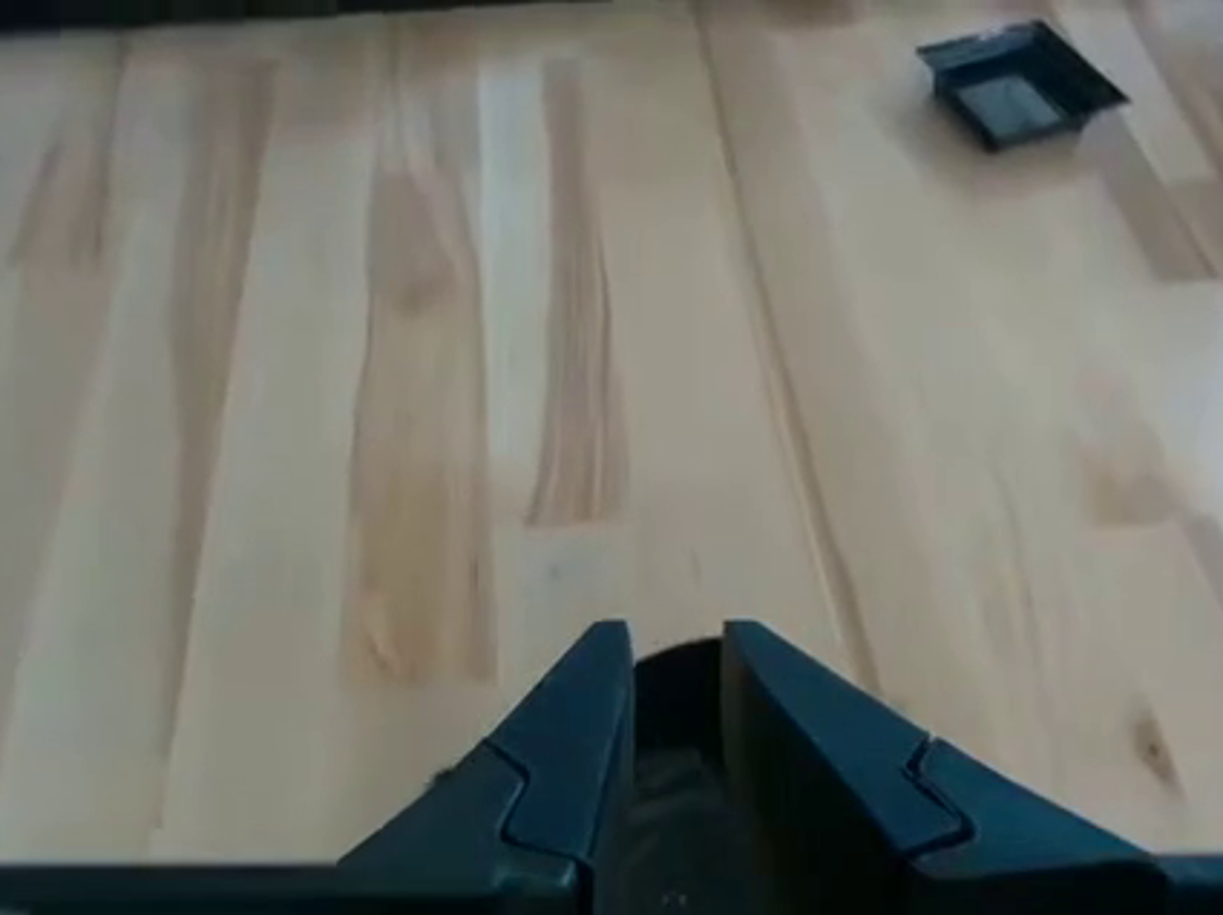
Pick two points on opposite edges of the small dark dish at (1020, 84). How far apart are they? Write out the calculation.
Physical size: about 6.2 cm
Edge pixels: (943, 102), (1088, 66)
Size in pixels = sqrt((1088 - 943)^2 + (102 - 66)^2) = 149 px
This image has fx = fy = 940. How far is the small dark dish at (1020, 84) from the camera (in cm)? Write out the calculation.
Depth = focal length * physical size / size in pixels = 940 * 6.2 / 149 = 39.1 cm
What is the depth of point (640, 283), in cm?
33.7
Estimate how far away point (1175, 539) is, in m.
0.278
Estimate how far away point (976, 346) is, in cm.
31.9
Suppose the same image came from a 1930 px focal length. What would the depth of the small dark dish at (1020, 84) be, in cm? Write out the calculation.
Depth = focal length * physical size / size in pixels = 1930 * 6.2 / 149 = 80.3 cm
